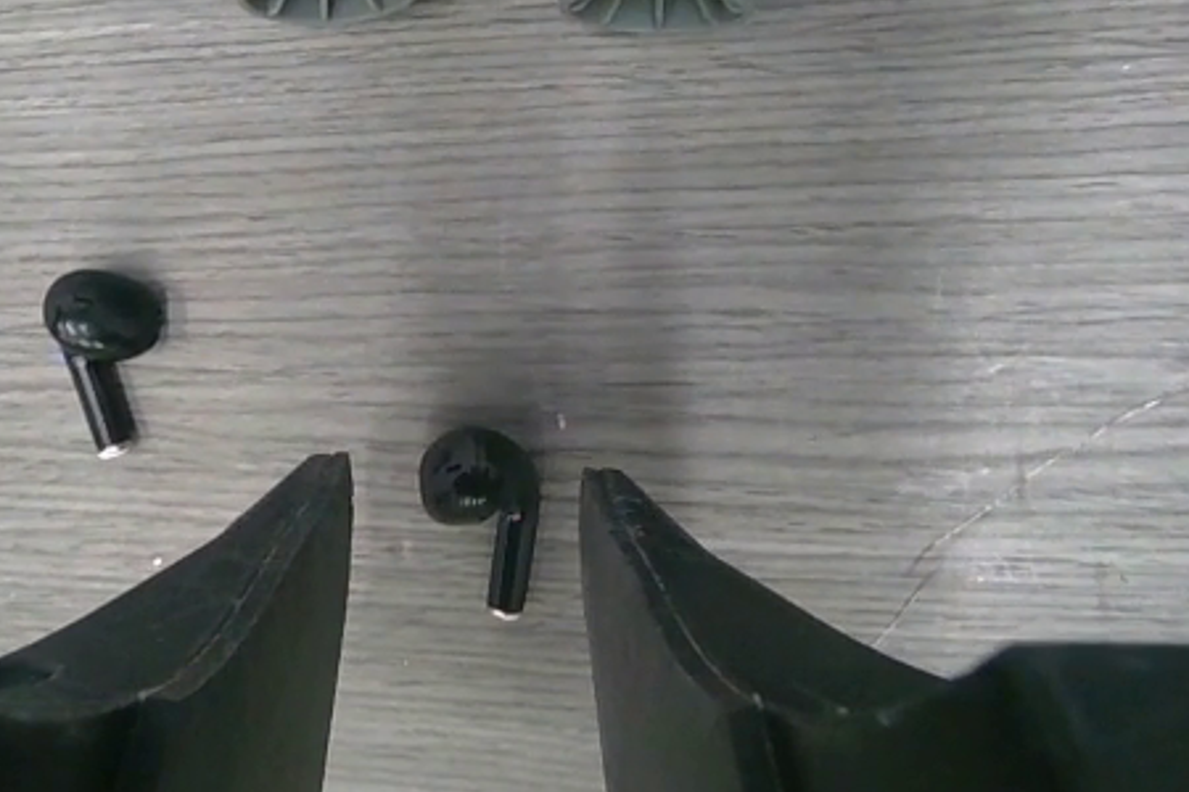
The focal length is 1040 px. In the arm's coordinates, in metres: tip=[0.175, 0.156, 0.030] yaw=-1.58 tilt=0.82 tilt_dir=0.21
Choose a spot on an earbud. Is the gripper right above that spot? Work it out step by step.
Earbud: at (479, 476)
Where the gripper would land: (474, 482)
Error right in the image ~ 0.000 m
Error up in the image ~ 0.001 m
Image right, in the arm's axes = (cos(yaw), sin(yaw)) = (cos(-1.58), sin(-1.58)) = (-0.009, -1.000)
Image up, in the arm's axes = (-sin(yaw), cos(yaw)) = (1.000, -0.009)
Move = error right * image right + error up * image up = 0.000 * (-0.009, -1.000) + 0.001 * (1.000, -0.009) = (0.001, 0.000) m
Target = tip + move = (0.175, 0.156) + (0.001, 0.000) = (0.176, 0.156) m
Length of the move = sqrt(0.001**2 + 0.000**2) = 0.001 m
Lined up (within 0.02 m)? 0.001 < 0.02, so yes
